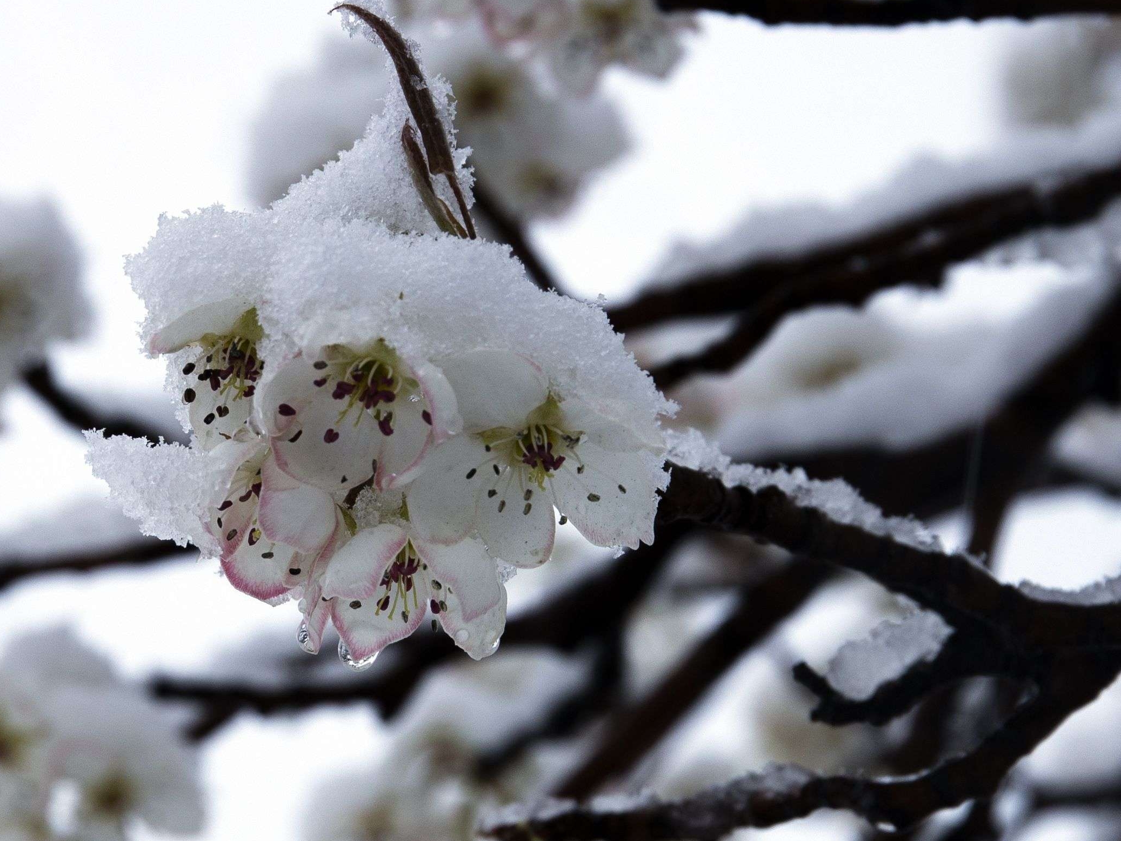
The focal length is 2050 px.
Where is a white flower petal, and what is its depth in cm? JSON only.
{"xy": [330, 444], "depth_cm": 23.1}
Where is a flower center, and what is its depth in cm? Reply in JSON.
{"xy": [366, 383], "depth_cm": 23.1}
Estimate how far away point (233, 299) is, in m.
0.236
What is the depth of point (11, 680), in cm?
47.5
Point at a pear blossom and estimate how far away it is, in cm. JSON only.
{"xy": [57, 781], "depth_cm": 47.5}
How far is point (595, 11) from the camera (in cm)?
42.3
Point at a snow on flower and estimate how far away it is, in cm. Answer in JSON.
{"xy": [384, 402], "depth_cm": 23.0}
